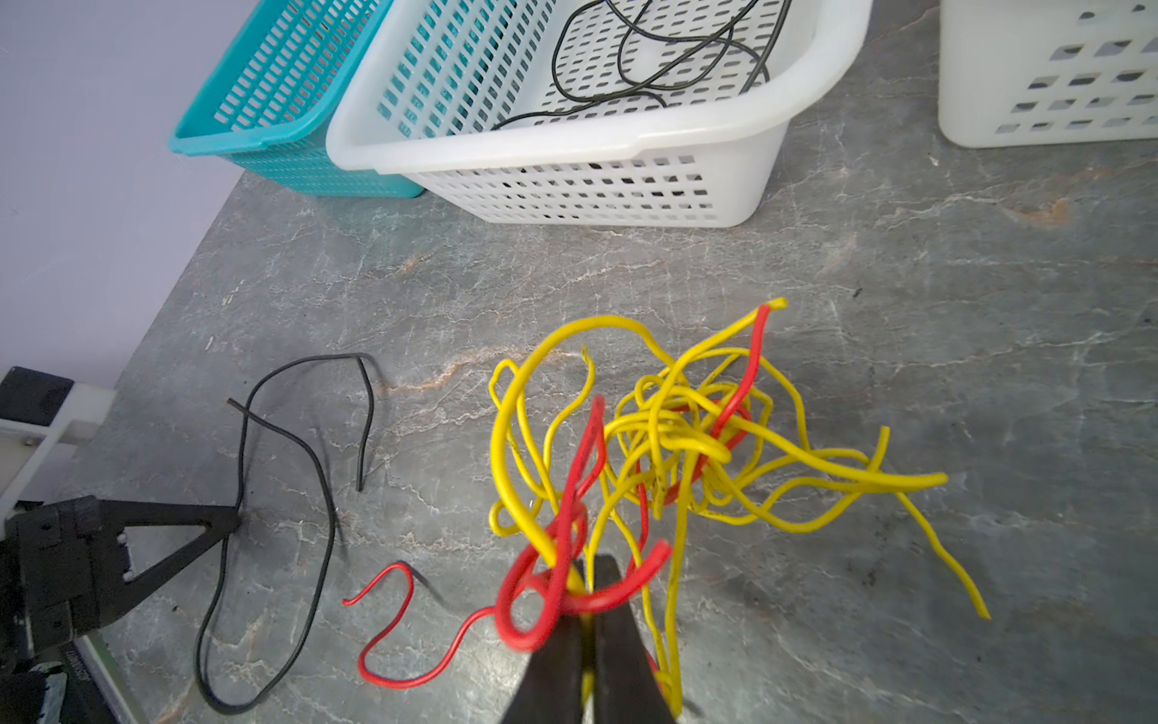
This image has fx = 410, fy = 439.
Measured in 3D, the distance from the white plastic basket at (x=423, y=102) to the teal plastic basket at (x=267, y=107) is 0.28 m.
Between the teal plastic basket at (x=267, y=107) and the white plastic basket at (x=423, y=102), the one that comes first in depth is the white plastic basket.
